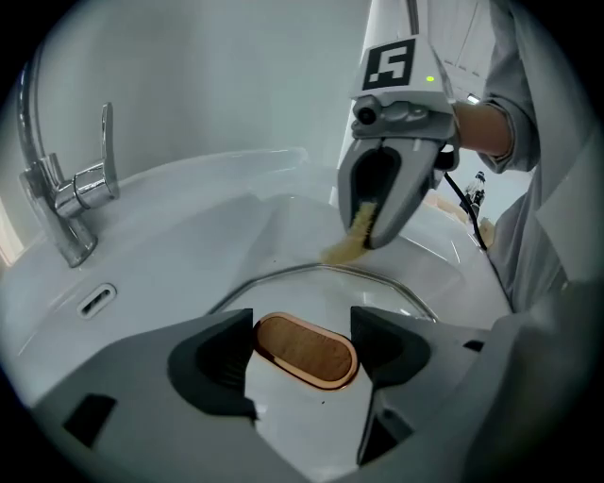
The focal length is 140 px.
Where along the depth axis is the spot at [231, 268], counting from the camera?
A) 19.6 centimeters
B) 13.8 centimeters
A) 19.6 centimeters
Please compute the straight-line distance between the spot at [226, 148] and the wooden knob at [304, 351].
A) 28.8 centimeters
B) 45.0 centimeters
B) 45.0 centimeters
Along the viewing direction, how far away is the spot at [347, 241]?
A) 6.8 centimeters
B) 11.5 centimeters
B) 11.5 centimeters
Straight-line distance, the spot at [347, 241] to the spot at [296, 131]?
A) 34.5 centimeters
B) 20.1 centimeters
C) 59.2 centimeters
C) 59.2 centimeters
What's the depth of the wooden knob at [304, 351] in this frame?
A) 15.9 centimeters
B) 7.5 centimeters
C) 10.9 centimeters
D) 5.2 centimeters
B) 7.5 centimeters
Guess how far the spot at [226, 148] is from the lens.
A) 31.6 centimeters
B) 68.0 centimeters
A) 31.6 centimeters
what is distance of the spot at [216, 121] to the camera
A) 25.9 centimeters
B) 13.0 centimeters
A) 25.9 centimeters
Distance of the spot at [311, 301] from the lens?
A) 119.8 centimeters
B) 38.4 centimeters
C) 67.8 centimeters
D) 21.7 centimeters
D) 21.7 centimeters
